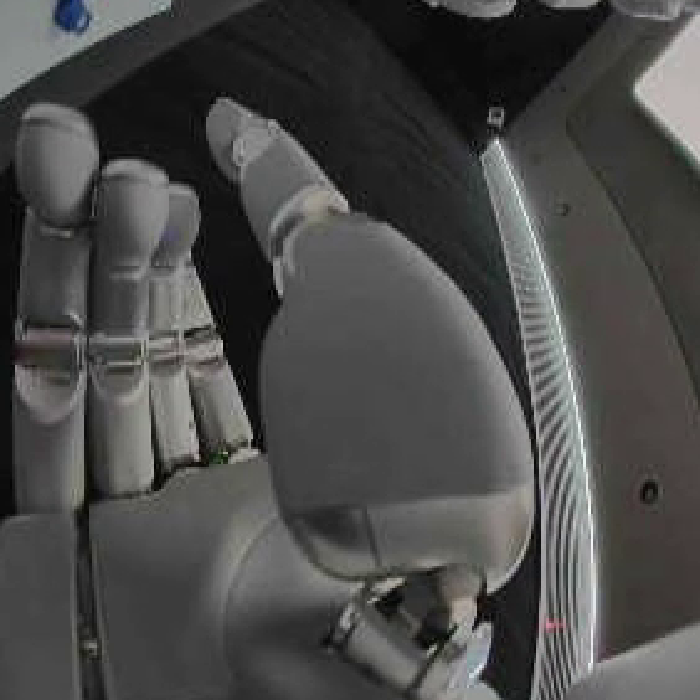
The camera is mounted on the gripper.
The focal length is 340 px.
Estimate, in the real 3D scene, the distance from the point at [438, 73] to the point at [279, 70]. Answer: 1.773 metres.
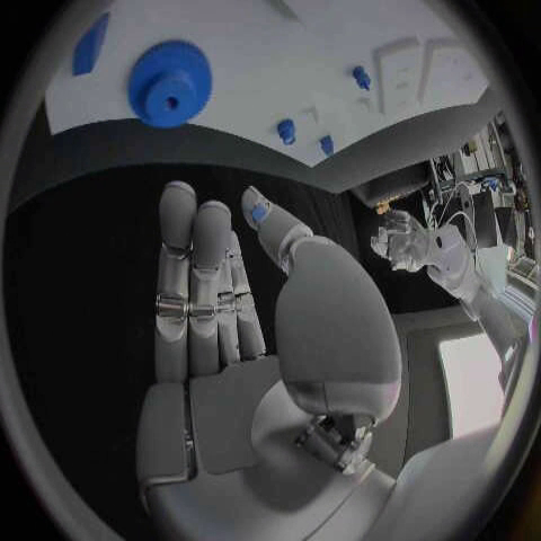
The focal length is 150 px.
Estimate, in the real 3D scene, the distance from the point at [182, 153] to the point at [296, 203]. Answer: 1.069 metres.
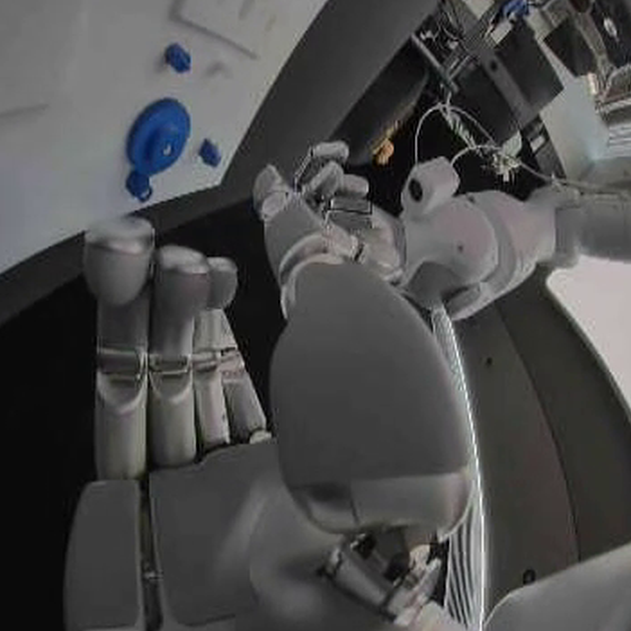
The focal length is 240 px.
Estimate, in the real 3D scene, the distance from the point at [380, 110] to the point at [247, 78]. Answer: 1.194 metres.
